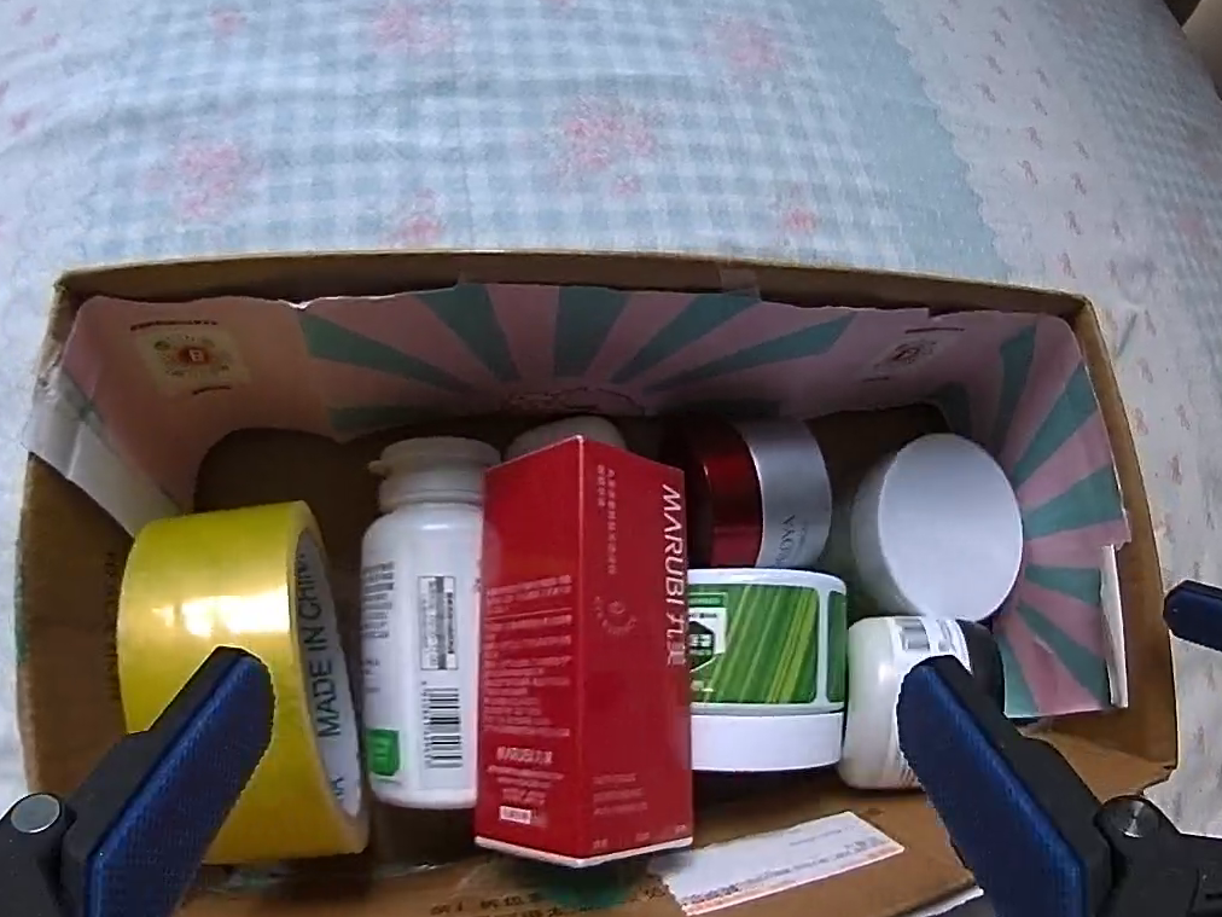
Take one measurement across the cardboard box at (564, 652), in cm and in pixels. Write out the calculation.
True size ≈ 5.3 cm
Edges: (482, 652), (686, 652)
Size in the image = 686 − 482 = 204 px
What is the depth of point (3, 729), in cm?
19.1
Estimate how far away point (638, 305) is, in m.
0.192
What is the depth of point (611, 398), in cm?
24.6
